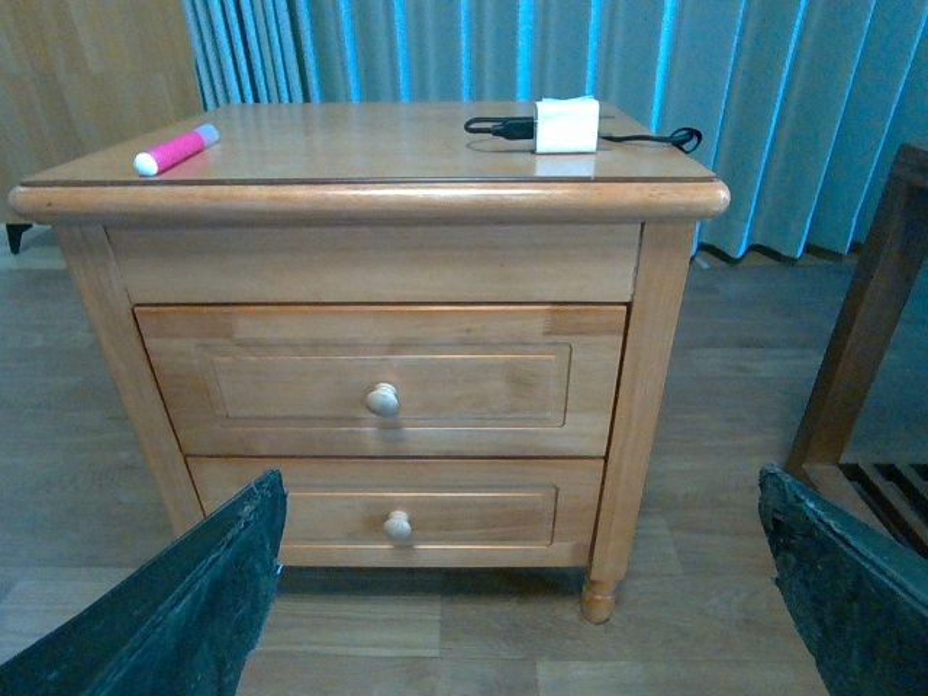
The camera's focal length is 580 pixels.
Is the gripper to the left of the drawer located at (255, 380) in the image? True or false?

false

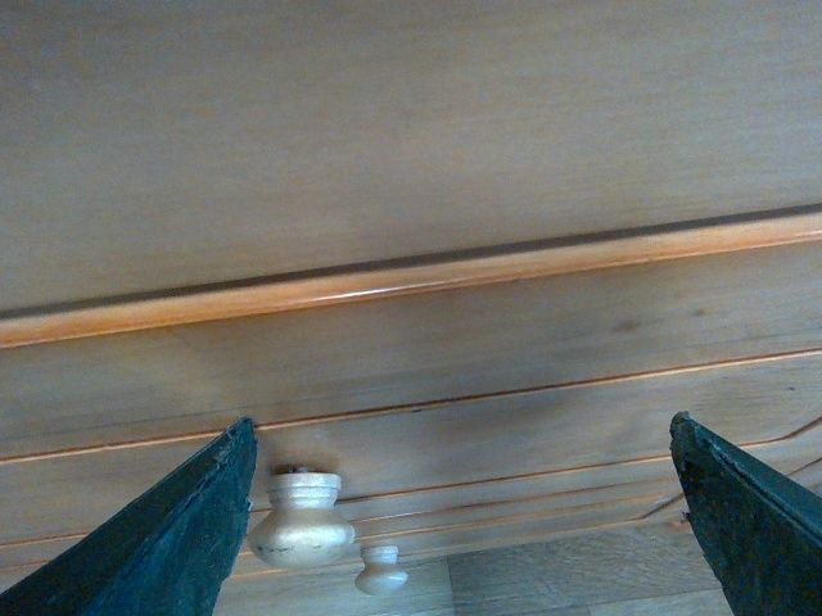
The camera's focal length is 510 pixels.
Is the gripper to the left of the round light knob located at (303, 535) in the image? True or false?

false

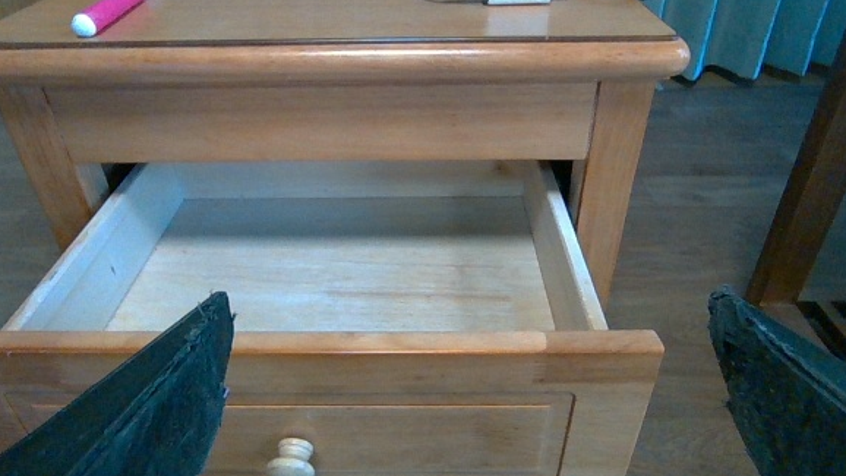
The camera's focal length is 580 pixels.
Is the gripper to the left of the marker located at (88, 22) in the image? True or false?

false

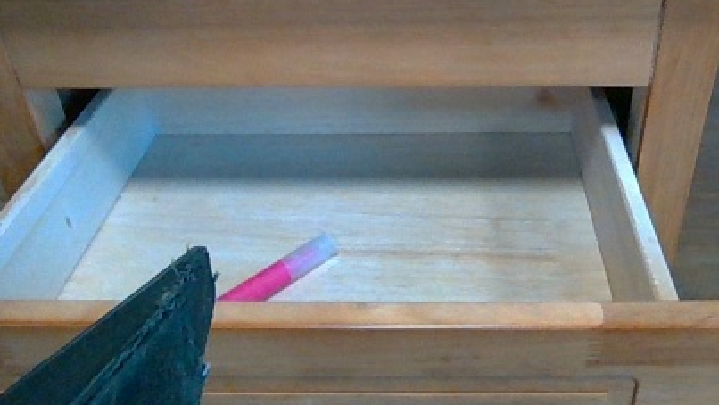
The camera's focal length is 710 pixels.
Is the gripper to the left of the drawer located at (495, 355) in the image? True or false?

true

